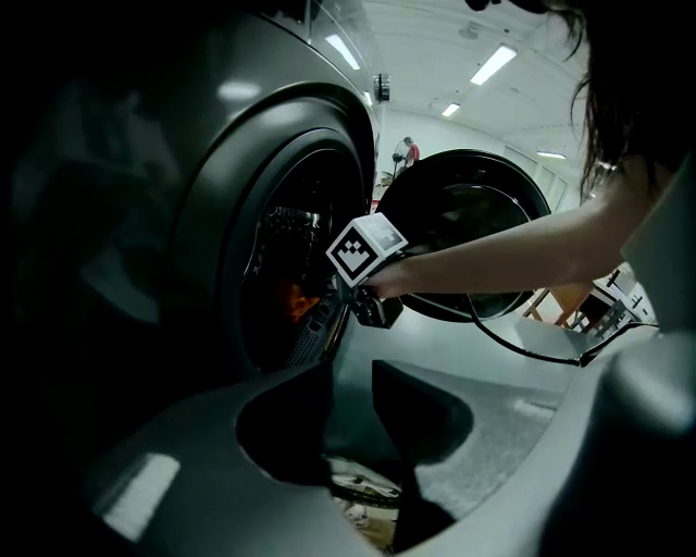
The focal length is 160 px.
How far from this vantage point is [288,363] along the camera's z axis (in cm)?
26.9

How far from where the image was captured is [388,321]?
244 millimetres

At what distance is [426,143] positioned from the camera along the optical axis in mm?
3408

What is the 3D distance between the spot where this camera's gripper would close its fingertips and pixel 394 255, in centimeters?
14.9

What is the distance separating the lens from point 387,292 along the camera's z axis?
0.764ft

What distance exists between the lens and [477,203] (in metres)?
0.258

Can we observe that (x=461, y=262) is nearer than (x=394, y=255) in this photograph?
Yes

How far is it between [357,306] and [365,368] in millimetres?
439

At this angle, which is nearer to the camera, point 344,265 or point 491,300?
point 344,265

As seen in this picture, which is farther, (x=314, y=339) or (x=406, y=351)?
(x=406, y=351)

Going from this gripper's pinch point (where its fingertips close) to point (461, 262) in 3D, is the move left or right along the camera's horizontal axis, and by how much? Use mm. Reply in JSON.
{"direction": "right", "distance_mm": 125}

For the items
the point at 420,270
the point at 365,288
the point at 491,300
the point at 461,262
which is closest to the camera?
the point at 461,262

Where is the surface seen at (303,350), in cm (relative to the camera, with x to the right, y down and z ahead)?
(-9.2, 13.5, 30.6)

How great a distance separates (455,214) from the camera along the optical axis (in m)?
0.296

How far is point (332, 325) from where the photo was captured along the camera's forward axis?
390mm

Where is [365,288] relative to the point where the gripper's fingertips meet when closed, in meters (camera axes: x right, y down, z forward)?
(0.015, -0.045, 0.132)

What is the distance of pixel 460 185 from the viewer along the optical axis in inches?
10.14

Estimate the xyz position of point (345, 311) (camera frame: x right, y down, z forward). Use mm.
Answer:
(-14, 80, 455)

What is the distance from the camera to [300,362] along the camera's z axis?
28.2cm

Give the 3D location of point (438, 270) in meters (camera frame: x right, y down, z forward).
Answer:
(0.110, -0.016, 0.190)

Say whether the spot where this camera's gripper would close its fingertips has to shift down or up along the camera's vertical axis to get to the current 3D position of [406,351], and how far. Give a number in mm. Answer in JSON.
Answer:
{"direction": "down", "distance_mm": 245}

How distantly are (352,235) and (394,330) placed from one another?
0.630m

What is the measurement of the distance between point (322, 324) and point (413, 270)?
242mm

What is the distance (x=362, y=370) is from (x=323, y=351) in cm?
30.2

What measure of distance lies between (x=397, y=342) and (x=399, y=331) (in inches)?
2.32

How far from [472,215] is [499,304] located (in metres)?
0.224

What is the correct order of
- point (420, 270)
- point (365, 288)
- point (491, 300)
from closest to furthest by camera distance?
point (420, 270), point (365, 288), point (491, 300)
